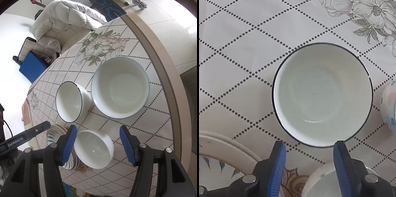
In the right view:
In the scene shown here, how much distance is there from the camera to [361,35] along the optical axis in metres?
0.247

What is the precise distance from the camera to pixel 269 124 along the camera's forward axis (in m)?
0.235

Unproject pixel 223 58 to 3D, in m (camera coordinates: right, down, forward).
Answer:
(-0.103, -0.056, 0.224)

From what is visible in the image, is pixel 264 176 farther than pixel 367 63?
No

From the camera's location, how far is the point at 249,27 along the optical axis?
0.743ft

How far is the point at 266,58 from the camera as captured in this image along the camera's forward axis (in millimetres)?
231

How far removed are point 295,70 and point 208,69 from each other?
0.405ft

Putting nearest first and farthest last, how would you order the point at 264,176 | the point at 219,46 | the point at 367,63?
the point at 264,176
the point at 219,46
the point at 367,63

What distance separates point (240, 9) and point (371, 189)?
0.261 m

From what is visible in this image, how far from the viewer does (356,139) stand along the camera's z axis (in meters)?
0.252

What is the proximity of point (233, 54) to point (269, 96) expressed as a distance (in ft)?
0.253

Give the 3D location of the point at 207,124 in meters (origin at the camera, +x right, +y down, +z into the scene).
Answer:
(-0.129, 0.036, 0.223)

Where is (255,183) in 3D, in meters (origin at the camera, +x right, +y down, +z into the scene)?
(-0.021, 0.042, 0.079)

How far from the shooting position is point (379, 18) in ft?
0.822

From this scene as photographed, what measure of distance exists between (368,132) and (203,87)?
0.843 feet

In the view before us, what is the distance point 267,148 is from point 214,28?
18.9cm

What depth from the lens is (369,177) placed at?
0.254 ft

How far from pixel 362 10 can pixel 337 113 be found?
6.86 inches

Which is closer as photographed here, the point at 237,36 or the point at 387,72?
the point at 237,36

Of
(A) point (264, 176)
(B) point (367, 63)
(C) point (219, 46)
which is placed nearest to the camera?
(A) point (264, 176)

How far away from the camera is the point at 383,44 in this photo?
253 mm

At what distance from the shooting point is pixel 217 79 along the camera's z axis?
0.223 m
